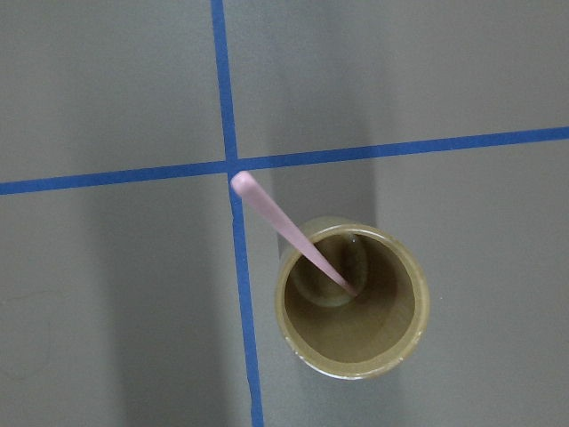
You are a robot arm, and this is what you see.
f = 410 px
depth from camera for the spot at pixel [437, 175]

33.8 centimetres

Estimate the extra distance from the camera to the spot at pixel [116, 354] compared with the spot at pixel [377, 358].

12.4 centimetres

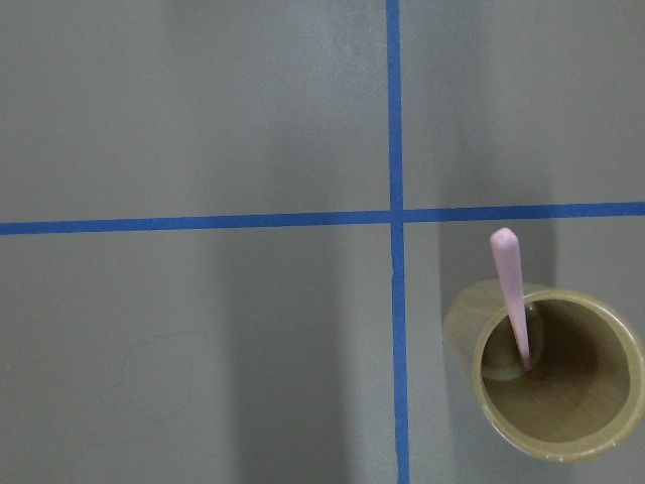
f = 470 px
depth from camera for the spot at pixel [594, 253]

34.0 centimetres

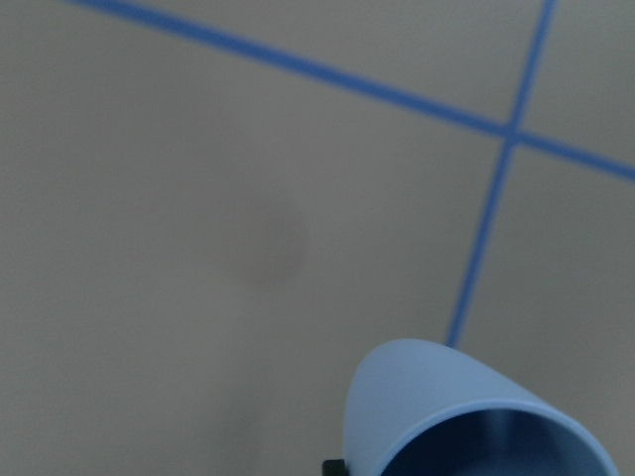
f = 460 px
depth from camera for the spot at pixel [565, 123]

34.2 centimetres

